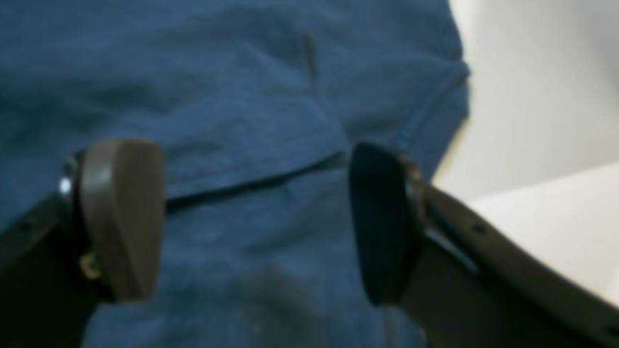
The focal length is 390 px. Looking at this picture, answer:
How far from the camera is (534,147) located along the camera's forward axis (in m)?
0.246

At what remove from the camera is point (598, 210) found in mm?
253

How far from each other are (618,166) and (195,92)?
0.845ft

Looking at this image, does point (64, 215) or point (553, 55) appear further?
point (553, 55)

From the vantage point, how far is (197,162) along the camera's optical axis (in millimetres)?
181

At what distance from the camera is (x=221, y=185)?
183 mm

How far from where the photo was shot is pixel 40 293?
0.065 metres

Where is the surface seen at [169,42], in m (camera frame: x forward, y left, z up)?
(0.187, 0.069, 0.065)

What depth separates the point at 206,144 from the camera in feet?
0.602

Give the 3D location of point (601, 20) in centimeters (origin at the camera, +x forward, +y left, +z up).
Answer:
(28.0, -18.4, 9.8)

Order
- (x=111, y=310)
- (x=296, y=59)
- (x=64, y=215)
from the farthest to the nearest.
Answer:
(x=296, y=59)
(x=111, y=310)
(x=64, y=215)

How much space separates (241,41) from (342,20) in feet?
0.189

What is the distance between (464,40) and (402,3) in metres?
0.042

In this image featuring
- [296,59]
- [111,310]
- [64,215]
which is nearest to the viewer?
[64,215]

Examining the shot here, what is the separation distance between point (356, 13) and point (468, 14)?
0.234ft

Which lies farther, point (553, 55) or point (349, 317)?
point (553, 55)

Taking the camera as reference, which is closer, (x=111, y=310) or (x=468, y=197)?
(x=111, y=310)

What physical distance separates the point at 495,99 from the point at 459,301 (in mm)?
197

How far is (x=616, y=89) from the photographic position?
27.4cm

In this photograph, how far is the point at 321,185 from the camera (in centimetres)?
19.9

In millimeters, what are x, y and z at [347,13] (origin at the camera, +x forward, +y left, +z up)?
(221, -19, 87)

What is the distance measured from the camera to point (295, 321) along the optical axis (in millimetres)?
183

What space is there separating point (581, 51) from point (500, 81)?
67 mm
